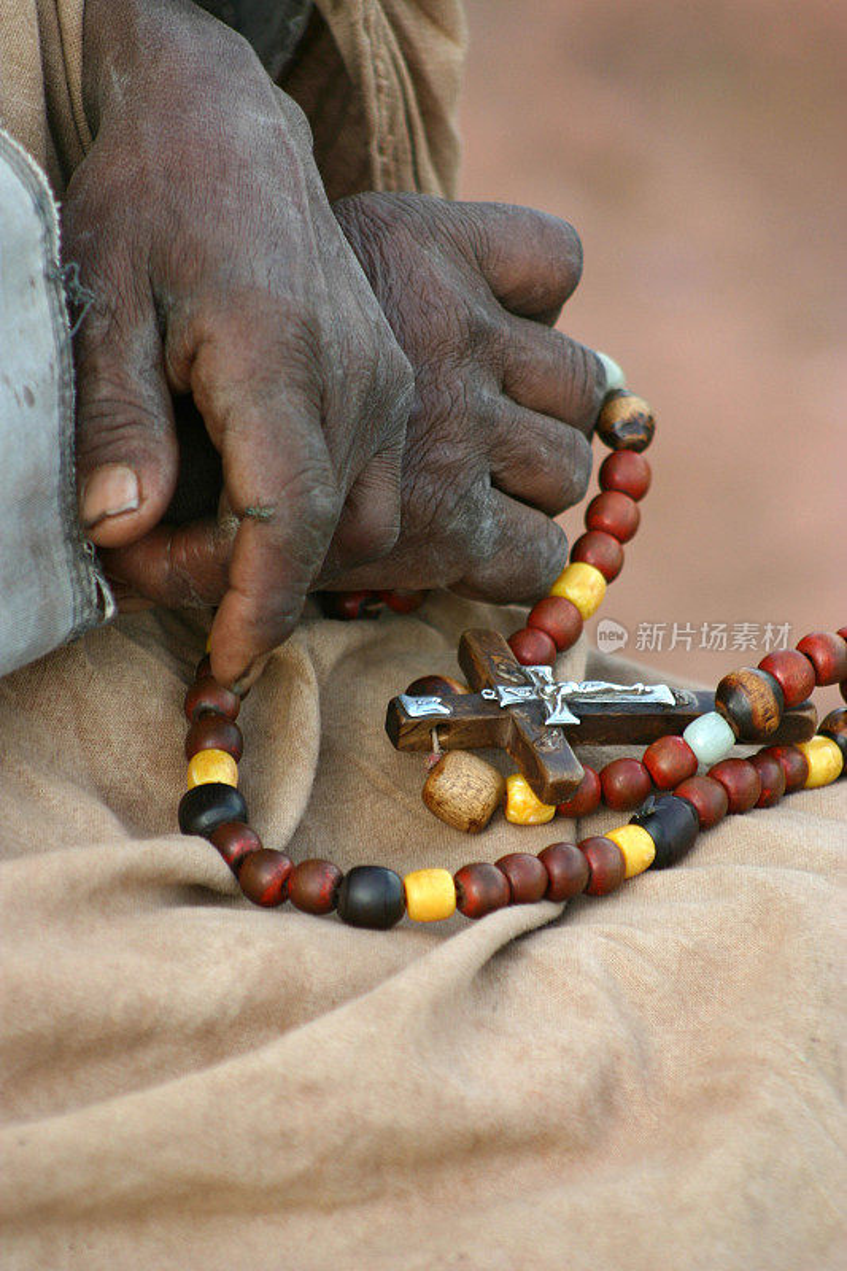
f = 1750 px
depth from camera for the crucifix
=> 0.400 m
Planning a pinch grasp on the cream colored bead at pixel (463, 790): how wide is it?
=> 0.017 m
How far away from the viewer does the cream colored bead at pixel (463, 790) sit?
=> 0.385 m
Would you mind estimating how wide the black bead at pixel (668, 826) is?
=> 0.015 m
